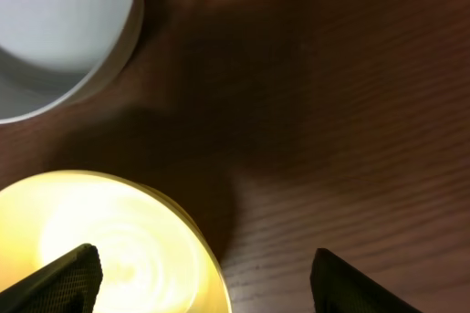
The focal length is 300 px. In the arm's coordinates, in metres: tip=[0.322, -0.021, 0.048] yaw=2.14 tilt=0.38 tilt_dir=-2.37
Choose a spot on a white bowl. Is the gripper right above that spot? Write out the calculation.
White bowl: pixel (15, 57)
Where the gripper would land: (211, 222)
Offset right in the picture ≈ -0.105 m
Offset up in the picture ≈ 0.087 m
Picture right, in the arm's axes = (cos(yaw), sin(yaw)) = (cos(2.14), sin(2.14)) = (-0.539, 0.842)
Picture up, in the arm's axes = (-sin(yaw), cos(yaw)) = (-0.842, -0.539)
Move = offset right × picture right + offset up × picture up = -0.105 × (-0.539, 0.842) + 0.087 × (-0.842, -0.539) = (-0.017, -0.135) m
Target = tip + move = (0.322, -0.021) + (-0.017, -0.135) = (0.305, -0.156) m
Distance to move = √((-0.017)² + (-0.135)²) = 0.136 m
Lined up (within 0.02 m)? 0.136 ≥ 0.02, so no
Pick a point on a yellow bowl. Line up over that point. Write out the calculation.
Yellow bowl: pixel (63, 209)
Where the gripper would land: (211, 222)
Offset right in the picture ≈ -0.079 m
Offset up in the picture ≈ 0.007 m
Picture right, in the arm's axes = (cos(yaw), sin(yaw)) = (cos(2.14), sin(2.14)) = (-0.539, 0.842)
Picture up, in the arm's axes = (-sin(yaw), cos(yaw)) = (-0.842, -0.539)
Move = offset right × picture right + offset up × picture up = -0.079 × (-0.539, 0.842) + 0.007 × (-0.842, -0.539) = (0.037, -0.070) m
Target = tip + move = (0.322, -0.021) + (0.037, -0.070) = (0.359, -0.091) m
Distance to move = √(0.037² + (-0.070)²) = 0.079 m
Already lined up (within 0.02 m)? 0.079 ≥ 0.02, so no
